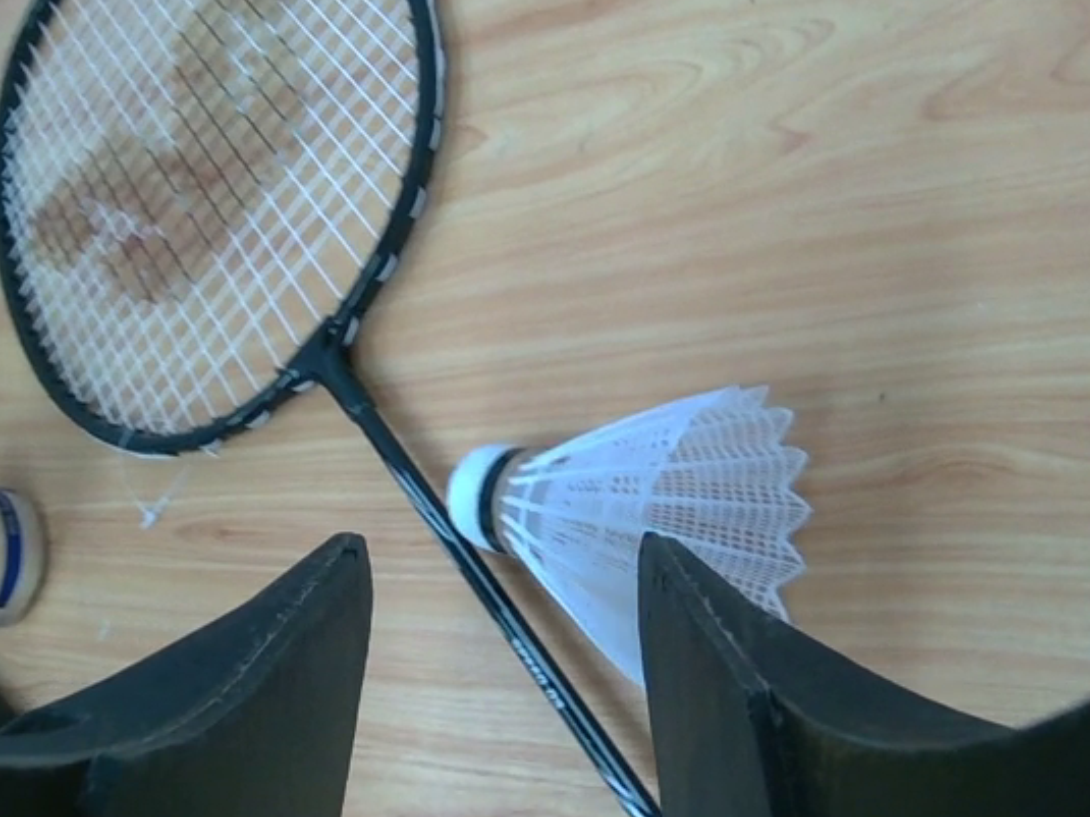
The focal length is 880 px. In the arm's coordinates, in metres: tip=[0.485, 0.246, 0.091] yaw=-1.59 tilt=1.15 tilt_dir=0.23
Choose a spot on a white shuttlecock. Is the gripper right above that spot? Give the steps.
White shuttlecock: at (683, 471)
Going straight down, the gripper lands at: (579, 572)
Offset right in the picture: about 0.022 m
Offset up in the picture: about 0.020 m
Picture right, in the arm's axes = (cos(yaw), sin(yaw)) = (cos(-1.59), sin(-1.59)) = (-0.019, -1.000)
Picture up, in the arm's axes = (-sin(yaw), cos(yaw)) = (1.000, -0.019)
Move = offset right * picture right + offset up * picture up = 0.022 * (-0.019, -1.000) + 0.020 * (1.000, -0.019) = (0.020, -0.022) m
Target = tip + move = (0.485, 0.246) + (0.020, -0.022) = (0.505, 0.224) m
Length of the move = sqrt(0.020^2 + (-0.022)^2) = 0.030 m
Lined up (within 0.02 m)? 0.030 >= 0.02, so no
